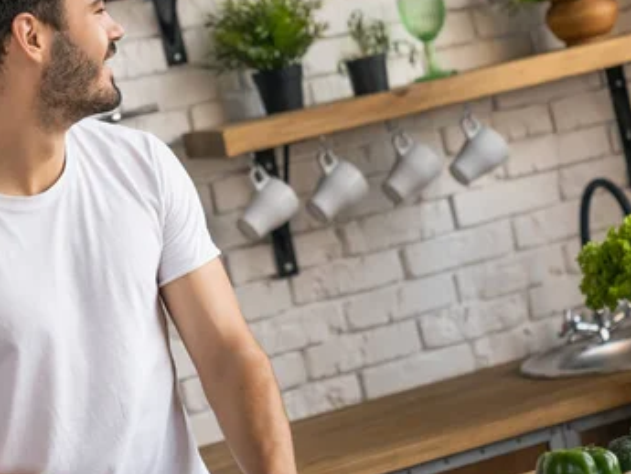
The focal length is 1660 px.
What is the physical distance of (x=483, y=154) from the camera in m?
4.06

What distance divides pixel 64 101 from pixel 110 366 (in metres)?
0.39

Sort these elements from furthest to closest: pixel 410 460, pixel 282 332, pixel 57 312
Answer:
pixel 282 332 → pixel 410 460 → pixel 57 312

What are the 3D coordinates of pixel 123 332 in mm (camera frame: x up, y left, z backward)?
(-138, 279, -2431)

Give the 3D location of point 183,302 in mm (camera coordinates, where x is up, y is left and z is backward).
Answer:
(-101, 202, -2553)

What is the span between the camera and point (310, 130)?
381 cm

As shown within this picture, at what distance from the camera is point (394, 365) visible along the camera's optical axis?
166 inches

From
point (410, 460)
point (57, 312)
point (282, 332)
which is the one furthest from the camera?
point (282, 332)

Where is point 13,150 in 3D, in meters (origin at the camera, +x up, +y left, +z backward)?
(0.12, 0.43, -2.39)

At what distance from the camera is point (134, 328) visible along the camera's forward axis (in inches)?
96.5

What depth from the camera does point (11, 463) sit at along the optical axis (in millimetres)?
2373

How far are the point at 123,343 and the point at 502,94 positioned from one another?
2079 millimetres

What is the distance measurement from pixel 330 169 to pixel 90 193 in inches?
63.1

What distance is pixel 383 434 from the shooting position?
12.0 ft

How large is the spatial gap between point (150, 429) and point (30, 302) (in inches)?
10.6

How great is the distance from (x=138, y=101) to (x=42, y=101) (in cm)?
167

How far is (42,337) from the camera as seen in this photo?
235cm

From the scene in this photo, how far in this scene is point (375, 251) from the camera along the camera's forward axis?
4190 millimetres

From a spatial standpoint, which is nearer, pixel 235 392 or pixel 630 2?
pixel 235 392

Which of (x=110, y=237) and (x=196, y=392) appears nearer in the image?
(x=110, y=237)

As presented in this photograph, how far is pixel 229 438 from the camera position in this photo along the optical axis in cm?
256

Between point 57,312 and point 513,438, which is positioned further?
point 513,438

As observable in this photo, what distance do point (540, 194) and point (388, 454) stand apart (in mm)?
1110
